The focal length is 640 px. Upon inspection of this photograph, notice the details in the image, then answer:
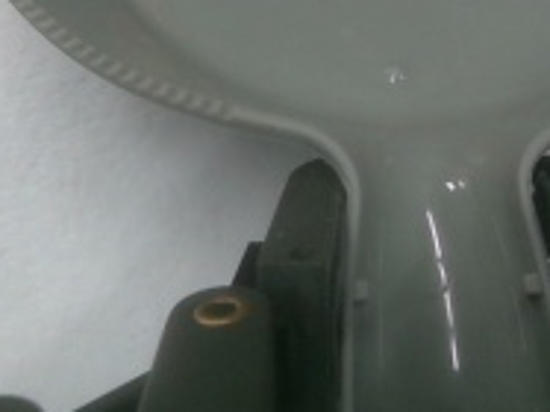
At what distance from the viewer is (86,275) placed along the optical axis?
136 millimetres

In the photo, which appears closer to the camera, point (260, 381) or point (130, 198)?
point (260, 381)

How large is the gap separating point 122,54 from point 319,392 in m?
0.065

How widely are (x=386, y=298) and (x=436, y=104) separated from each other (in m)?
0.064

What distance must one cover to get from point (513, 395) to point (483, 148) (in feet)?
0.148

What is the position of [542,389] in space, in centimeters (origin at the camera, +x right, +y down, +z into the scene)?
(3.3, 2.3, 7.5)

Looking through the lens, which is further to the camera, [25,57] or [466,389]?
[25,57]

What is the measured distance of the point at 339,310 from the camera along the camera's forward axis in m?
0.082

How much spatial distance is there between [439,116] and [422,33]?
0.091ft

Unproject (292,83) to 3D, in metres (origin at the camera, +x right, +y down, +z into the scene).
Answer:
(0.004, -0.027, 0.141)

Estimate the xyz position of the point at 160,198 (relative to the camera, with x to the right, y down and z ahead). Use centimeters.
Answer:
(-2.3, -0.2, 14.0)

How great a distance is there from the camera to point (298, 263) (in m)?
0.076

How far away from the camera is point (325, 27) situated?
0.151 meters

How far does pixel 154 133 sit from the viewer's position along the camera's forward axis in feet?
0.475

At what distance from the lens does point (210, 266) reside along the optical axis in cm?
13.5

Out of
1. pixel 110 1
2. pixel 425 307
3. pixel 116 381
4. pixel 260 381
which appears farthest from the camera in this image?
pixel 110 1

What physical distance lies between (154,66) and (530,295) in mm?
72

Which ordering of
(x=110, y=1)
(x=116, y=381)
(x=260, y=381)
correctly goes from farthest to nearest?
(x=110, y=1) > (x=116, y=381) > (x=260, y=381)

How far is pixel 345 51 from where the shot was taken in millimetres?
147

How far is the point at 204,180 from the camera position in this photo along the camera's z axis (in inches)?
5.54

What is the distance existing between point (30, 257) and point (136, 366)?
1.23 inches

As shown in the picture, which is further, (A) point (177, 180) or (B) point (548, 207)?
(A) point (177, 180)

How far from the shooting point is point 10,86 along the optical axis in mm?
150
